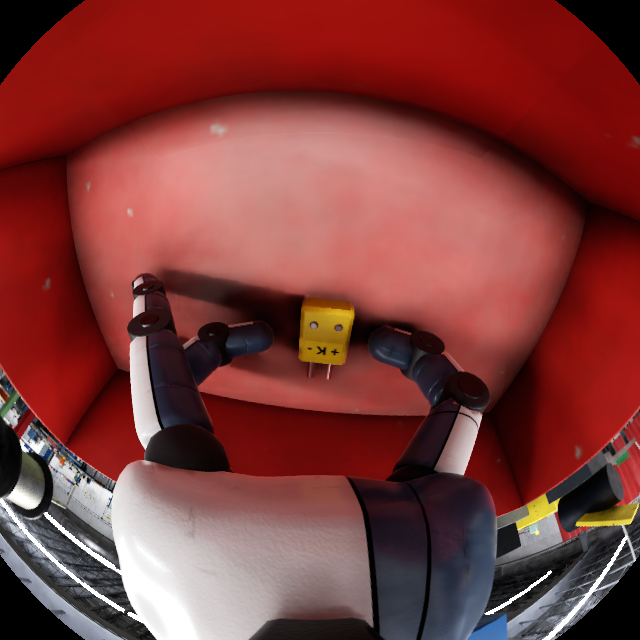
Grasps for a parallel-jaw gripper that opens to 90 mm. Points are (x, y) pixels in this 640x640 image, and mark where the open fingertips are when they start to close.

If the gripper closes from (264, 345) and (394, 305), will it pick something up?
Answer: No

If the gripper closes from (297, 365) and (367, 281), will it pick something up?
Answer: Yes

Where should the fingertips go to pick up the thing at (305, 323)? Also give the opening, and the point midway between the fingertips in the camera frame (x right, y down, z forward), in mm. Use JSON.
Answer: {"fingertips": [[322, 377], [329, 258]], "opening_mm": 76, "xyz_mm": [3, 4, 127]}

